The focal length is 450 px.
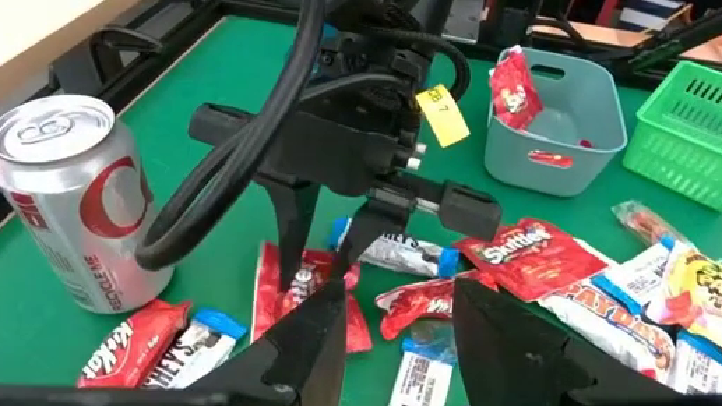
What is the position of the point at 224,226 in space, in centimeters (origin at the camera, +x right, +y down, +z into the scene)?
(-10.3, 1.8, 33.5)

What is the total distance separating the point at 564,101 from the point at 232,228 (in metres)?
0.353

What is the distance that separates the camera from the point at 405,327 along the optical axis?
11.32 inches

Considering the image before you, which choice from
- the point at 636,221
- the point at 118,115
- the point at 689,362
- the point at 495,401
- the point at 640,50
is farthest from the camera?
the point at 640,50

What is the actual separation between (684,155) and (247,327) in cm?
37.6

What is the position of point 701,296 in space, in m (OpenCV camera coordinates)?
(0.219, 0.061, 0.295)

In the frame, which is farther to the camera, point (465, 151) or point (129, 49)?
point (129, 49)

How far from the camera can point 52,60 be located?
0.485m

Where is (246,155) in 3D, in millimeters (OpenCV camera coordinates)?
(-30, -12, 119)

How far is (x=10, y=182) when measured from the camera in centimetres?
19.6

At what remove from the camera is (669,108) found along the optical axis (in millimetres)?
493

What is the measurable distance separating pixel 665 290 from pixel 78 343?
0.378 metres

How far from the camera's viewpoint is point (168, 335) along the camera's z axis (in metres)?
0.254

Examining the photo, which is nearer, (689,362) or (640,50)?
(689,362)

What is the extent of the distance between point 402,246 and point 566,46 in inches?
15.62

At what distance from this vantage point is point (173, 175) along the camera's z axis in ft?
1.213

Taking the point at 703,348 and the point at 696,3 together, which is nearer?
the point at 703,348

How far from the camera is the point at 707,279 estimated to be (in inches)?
12.00

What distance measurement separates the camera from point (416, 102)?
0.720 feet

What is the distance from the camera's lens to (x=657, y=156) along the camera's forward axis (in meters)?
0.403

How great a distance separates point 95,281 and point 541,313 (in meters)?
0.279

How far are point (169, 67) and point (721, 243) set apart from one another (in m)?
0.545

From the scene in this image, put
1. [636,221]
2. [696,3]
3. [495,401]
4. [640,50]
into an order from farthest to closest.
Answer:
1. [696,3]
2. [640,50]
3. [636,221]
4. [495,401]
